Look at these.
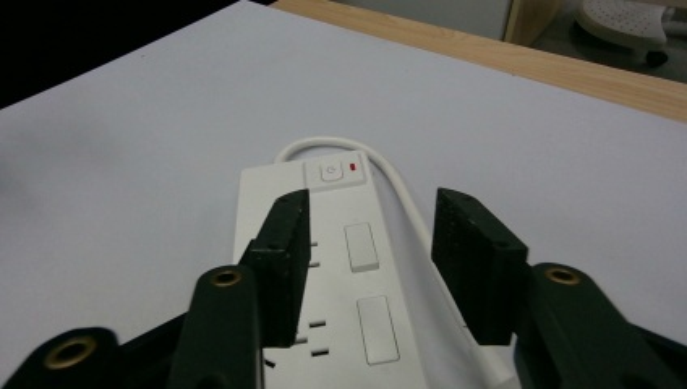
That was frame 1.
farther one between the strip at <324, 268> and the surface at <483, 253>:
the strip at <324, 268>
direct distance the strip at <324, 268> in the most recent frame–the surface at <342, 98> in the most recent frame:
7.5 inches
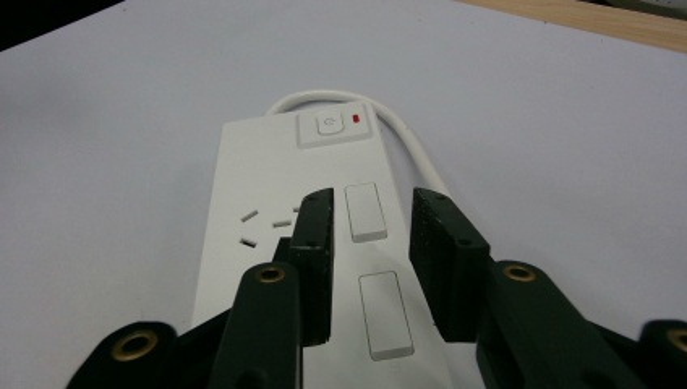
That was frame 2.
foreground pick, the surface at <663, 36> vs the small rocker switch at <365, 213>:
the small rocker switch at <365, 213>
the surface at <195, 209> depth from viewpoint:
7.5 inches
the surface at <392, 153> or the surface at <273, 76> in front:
the surface at <392, 153>
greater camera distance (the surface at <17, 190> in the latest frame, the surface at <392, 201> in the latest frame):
the surface at <17, 190> in the latest frame
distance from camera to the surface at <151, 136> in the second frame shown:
9.2 inches
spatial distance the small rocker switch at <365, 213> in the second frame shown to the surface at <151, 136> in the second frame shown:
6.7 inches
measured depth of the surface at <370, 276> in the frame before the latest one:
6.8 inches
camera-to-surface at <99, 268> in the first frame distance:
8.7 inches
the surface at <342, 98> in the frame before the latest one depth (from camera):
12.6 inches
